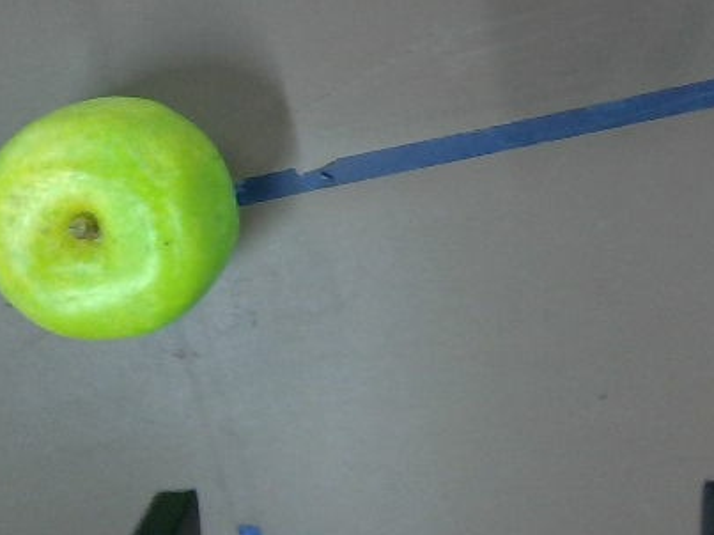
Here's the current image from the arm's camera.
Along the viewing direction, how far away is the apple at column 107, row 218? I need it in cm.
Roughly 25.5 cm from the viewpoint.

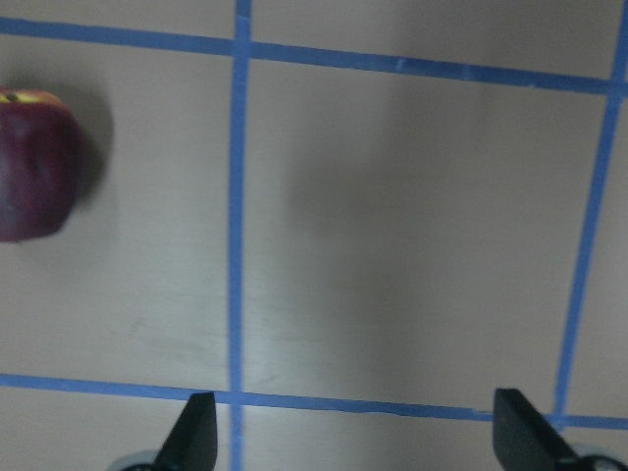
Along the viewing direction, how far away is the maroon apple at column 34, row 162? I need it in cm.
Roughly 24.0 cm from the viewpoint.

